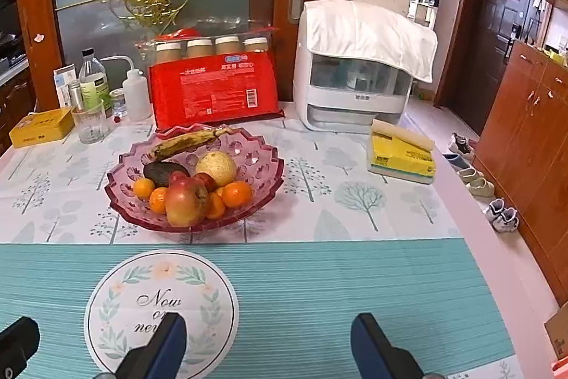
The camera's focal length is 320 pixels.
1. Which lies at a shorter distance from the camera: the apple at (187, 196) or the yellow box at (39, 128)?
apple
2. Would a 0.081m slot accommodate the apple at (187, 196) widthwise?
Yes.
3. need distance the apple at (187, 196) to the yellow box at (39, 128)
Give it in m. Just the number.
0.572
